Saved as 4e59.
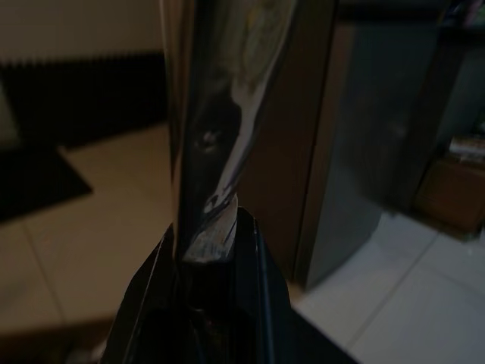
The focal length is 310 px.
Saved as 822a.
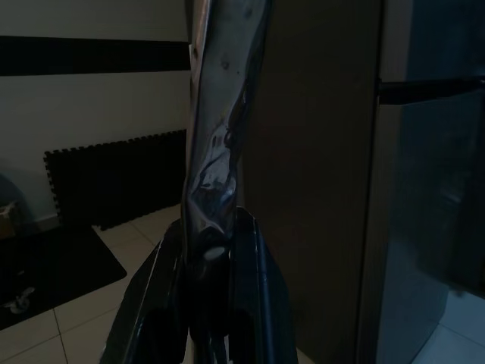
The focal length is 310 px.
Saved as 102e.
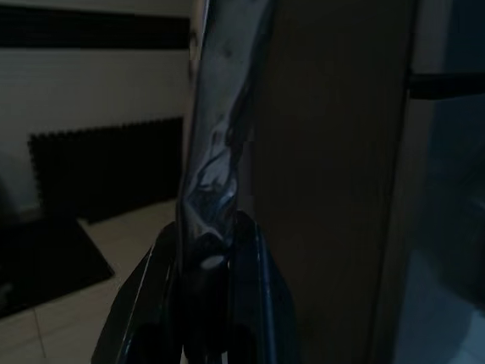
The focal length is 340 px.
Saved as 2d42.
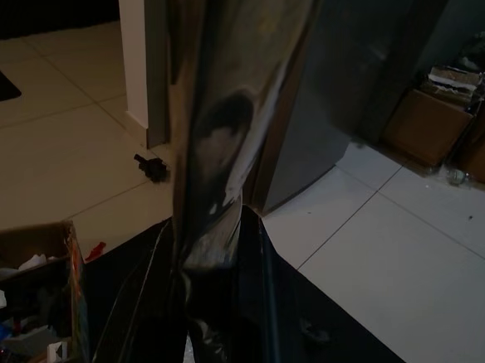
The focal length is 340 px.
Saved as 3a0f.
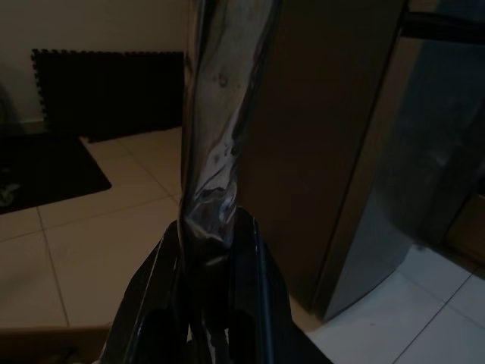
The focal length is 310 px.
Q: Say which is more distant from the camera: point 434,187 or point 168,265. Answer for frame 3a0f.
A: point 434,187
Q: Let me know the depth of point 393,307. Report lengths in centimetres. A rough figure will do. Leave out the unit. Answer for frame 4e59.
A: 90
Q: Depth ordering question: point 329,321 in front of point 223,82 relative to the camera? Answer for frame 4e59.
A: nope
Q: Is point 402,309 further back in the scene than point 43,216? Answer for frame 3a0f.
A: nope
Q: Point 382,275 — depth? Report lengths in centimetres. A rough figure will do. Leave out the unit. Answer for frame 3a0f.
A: 97
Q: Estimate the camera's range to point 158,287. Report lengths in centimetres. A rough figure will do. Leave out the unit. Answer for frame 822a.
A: 7
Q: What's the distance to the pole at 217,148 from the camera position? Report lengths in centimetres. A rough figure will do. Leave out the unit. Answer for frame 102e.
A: 7
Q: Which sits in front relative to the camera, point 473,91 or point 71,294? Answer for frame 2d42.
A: point 71,294
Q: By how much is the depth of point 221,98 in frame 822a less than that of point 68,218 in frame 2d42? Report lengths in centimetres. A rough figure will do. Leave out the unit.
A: 82
